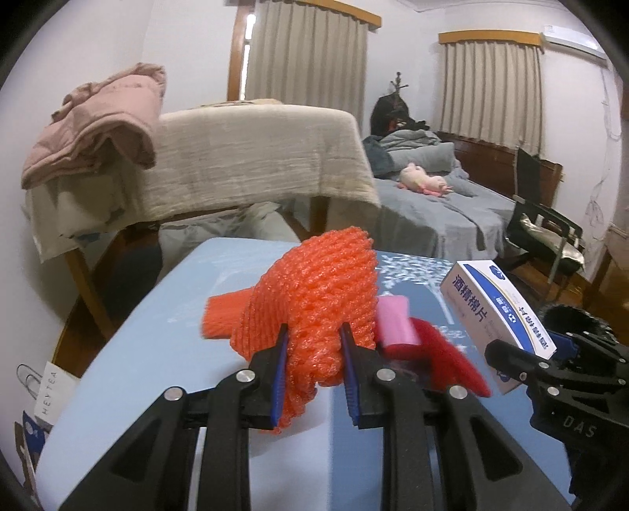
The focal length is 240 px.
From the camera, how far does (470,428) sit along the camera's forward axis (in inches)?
1.79

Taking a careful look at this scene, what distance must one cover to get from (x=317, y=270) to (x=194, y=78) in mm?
2644

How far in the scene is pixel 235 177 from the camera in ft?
1.869

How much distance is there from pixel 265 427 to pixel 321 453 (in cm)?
13.7

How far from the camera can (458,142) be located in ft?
7.532

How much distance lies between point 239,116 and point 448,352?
2.079ft

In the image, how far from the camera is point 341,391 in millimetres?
210

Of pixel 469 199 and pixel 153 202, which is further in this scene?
pixel 469 199

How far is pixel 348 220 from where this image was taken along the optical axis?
2.427ft

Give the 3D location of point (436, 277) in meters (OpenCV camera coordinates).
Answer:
(0.218, 0.018, 0.393)

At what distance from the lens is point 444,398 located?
62 mm

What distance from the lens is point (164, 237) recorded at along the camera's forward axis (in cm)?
158.1

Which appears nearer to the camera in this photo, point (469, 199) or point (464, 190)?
point (469, 199)

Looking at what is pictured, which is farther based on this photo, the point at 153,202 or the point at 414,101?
the point at 414,101

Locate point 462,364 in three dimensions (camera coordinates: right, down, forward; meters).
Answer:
(0.152, 0.099, 0.199)

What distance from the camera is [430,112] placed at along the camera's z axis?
8.303 ft

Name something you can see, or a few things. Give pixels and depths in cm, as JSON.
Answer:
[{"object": "counter", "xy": [130, 354], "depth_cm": 21.2}]

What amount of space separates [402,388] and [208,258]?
0.413 meters
